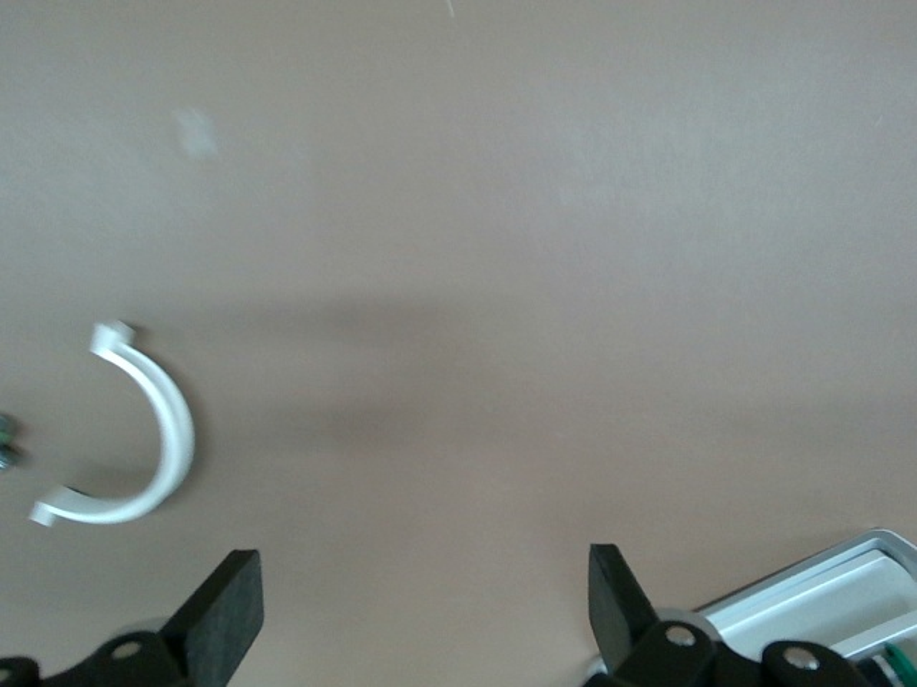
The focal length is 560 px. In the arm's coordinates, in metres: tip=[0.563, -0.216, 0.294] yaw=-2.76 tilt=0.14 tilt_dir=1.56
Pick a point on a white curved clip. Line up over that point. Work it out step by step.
White curved clip: pixel (112, 337)
Where the gripper would land: (469, 348)
Gap right in the picture ~ -0.292 m
Gap up in the picture ~ 0.015 m
Picture right, in the arm's axes = (cos(yaw), sin(yaw)) = (cos(-2.76), sin(-2.76)) = (-0.928, -0.372)
Picture up, in the arm's axes = (-sin(yaw), cos(yaw)) = (0.372, -0.928)
Move = gap right * picture right + gap up * picture up = -0.292 * (-0.928, -0.372) + 0.015 * (0.372, -0.928) = (0.277, 0.095) m
Target = tip + move = (0.563, -0.216) + (0.277, 0.095) = (0.840, -0.121) m
Length of the move = sqrt(0.277**2 + 0.095**2) = 0.293 m
Lined up already (within 0.02 m)? 0.293 >= 0.02, so no
